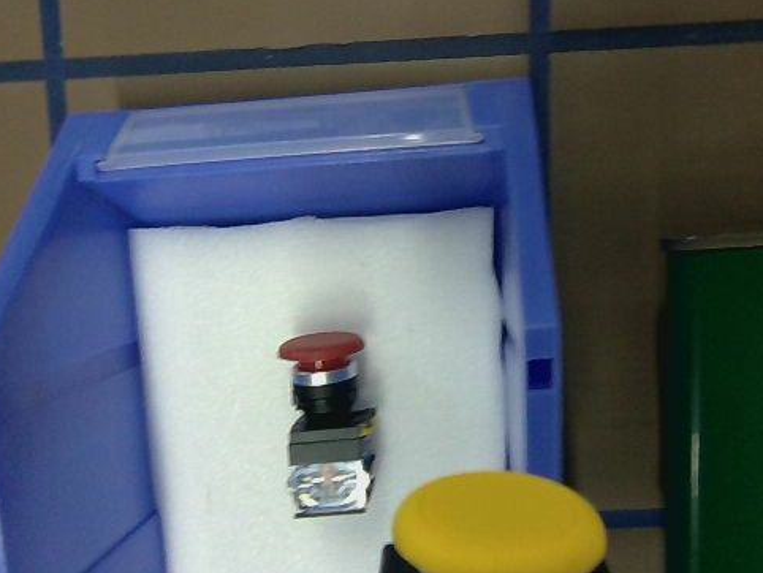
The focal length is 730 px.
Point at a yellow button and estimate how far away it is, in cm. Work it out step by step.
Location: (508, 534)
Opposite edges: (394, 527), (604, 539)
Span in pixels = √((604 - 394)² + (539 - 527)²) = 210 px
Real span ≈ 3.9 cm
Distance = focal length × real span / span in pixels = 730 × 3.9 / 210 = 13.6 cm
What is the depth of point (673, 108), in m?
0.354
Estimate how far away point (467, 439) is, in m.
0.348
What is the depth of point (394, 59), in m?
0.355
